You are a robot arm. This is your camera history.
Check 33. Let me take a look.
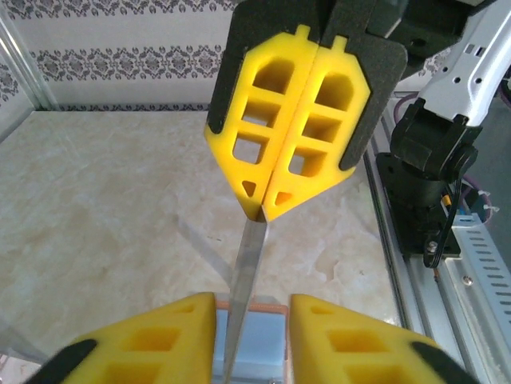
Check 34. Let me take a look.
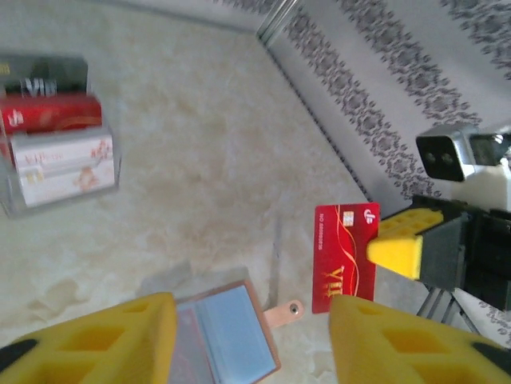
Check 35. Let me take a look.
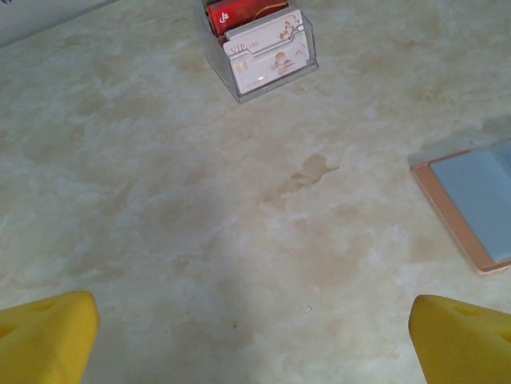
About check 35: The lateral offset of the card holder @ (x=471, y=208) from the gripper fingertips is 18.3 centimetres to the right.
